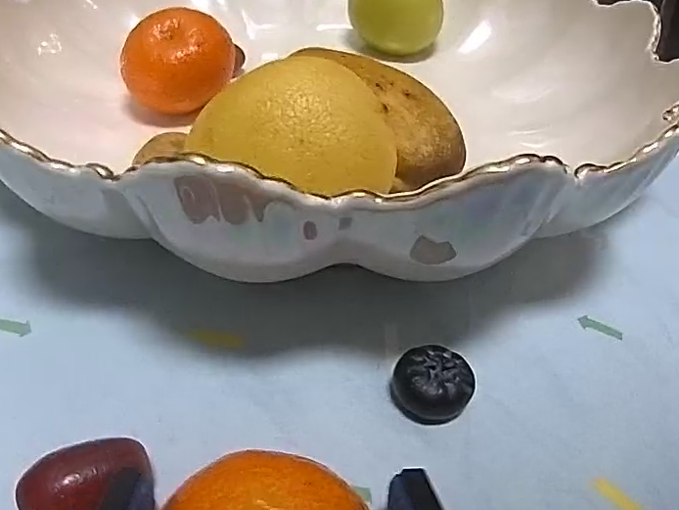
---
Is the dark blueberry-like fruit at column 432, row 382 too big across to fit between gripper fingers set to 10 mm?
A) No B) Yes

B

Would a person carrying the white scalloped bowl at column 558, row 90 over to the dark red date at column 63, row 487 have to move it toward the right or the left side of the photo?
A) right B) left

B

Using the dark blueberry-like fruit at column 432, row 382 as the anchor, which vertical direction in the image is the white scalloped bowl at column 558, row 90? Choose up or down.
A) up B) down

A

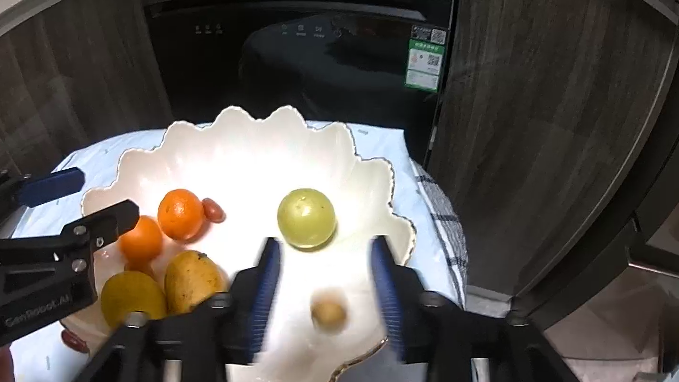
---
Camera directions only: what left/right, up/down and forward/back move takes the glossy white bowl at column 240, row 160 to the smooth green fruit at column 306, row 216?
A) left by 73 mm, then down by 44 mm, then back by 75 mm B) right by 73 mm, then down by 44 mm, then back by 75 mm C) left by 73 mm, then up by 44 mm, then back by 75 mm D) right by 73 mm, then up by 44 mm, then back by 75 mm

B

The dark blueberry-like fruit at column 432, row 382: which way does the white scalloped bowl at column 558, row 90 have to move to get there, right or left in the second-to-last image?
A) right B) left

B

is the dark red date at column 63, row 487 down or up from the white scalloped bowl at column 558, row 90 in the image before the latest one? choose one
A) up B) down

B

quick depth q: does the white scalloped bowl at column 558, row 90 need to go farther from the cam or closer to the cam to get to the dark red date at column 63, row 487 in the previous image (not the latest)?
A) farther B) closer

B

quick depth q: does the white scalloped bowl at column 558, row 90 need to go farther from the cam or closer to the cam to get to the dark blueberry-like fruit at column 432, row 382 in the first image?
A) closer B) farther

A

